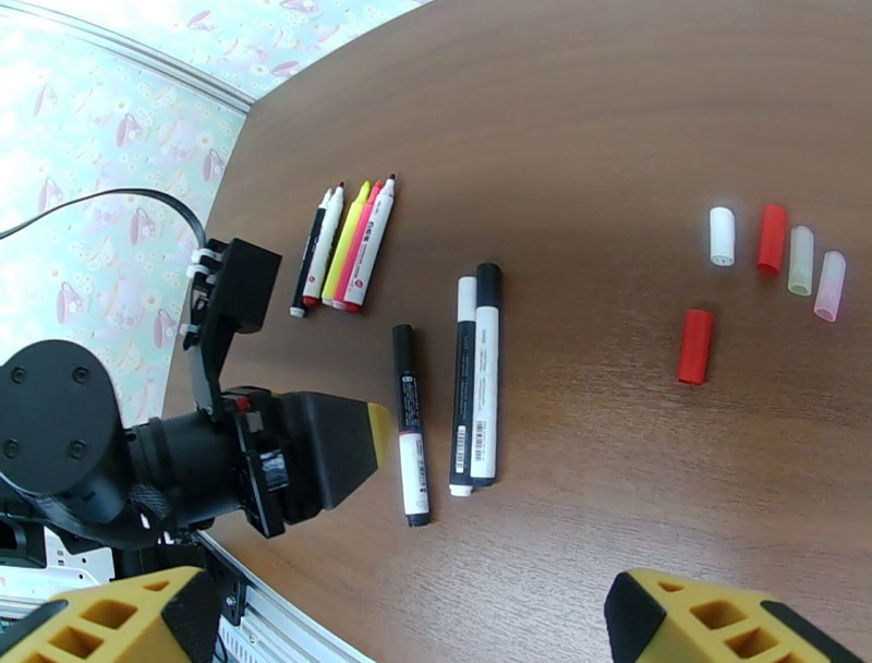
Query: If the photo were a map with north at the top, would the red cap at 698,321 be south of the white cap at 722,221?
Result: yes
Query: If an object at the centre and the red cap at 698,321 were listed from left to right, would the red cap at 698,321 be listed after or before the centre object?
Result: after
